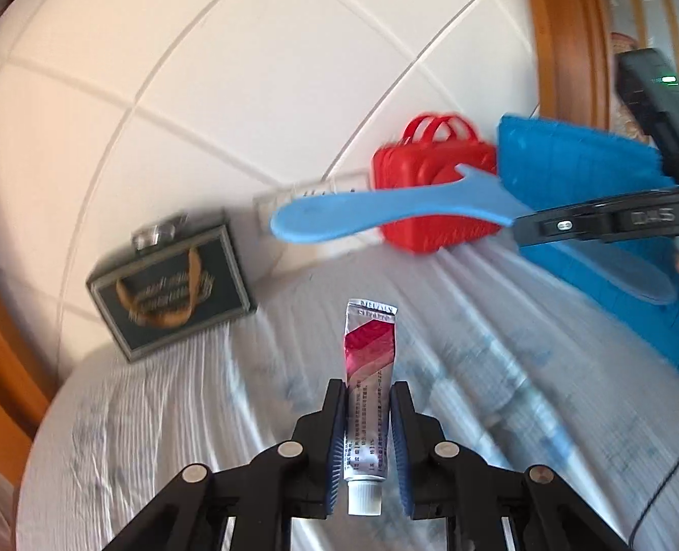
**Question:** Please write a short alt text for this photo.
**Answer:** Robot arms working at a cloth-covered table

**Question:** Please report the distance between the lens and the dark gift bag at (168,292). No need to be exact.
**Answer:** 18 in

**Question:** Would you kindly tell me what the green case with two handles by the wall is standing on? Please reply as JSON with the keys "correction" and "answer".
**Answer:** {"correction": "The case with two handles is red, not green.", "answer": "It is standing on a table covered with a greyish cloth."}

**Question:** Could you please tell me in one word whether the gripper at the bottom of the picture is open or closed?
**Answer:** Closed

